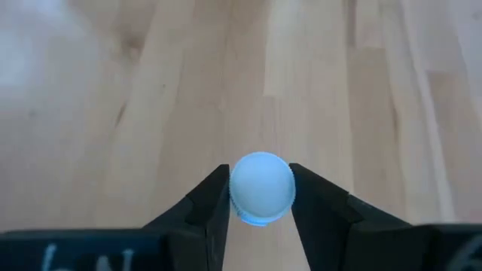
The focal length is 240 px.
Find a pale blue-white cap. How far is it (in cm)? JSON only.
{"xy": [261, 179], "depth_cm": 9.5}
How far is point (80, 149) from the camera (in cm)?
23.9
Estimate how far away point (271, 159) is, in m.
0.10
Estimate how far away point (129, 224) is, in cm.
21.6
